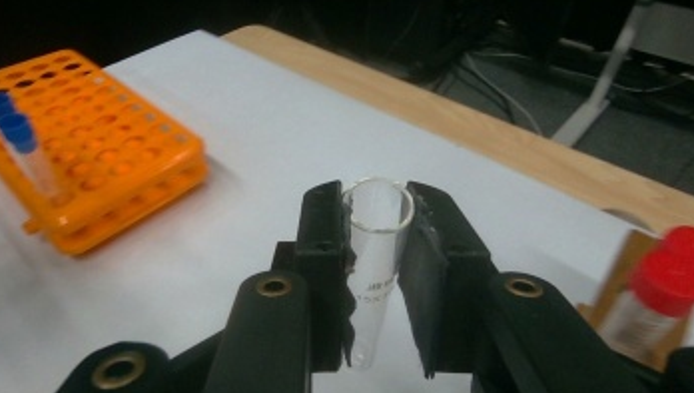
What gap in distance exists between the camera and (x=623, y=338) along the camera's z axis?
0.170 m

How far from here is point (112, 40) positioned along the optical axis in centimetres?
105.3

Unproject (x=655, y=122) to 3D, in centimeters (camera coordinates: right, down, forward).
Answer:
(108.0, -25.9, 155.3)

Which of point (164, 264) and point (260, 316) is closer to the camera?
point (260, 316)

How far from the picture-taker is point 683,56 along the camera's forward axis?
1.361 m

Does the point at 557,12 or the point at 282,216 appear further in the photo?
the point at 557,12

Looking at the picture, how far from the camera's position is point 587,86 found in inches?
67.74

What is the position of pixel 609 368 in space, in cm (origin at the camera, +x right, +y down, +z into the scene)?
(3.2, 2.1, 5.4)

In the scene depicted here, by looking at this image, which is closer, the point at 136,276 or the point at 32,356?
the point at 32,356

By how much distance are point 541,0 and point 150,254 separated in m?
1.693

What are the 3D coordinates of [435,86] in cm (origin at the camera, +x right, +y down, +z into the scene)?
(34.3, -42.6, 169.9)

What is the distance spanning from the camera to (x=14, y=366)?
0.248 m

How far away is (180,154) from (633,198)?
392 millimetres

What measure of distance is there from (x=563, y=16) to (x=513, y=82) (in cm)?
32.4

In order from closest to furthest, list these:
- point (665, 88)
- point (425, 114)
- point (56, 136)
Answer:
point (56, 136) < point (425, 114) < point (665, 88)

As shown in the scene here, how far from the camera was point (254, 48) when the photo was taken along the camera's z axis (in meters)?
0.591

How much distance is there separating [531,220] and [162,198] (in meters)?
0.289

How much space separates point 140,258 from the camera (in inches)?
12.15

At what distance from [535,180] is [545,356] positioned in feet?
1.161

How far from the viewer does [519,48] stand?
6.347 ft

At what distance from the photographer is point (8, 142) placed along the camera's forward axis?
0.234 meters

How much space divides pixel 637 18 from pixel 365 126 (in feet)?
4.406

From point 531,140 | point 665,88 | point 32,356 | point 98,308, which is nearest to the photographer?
point 32,356
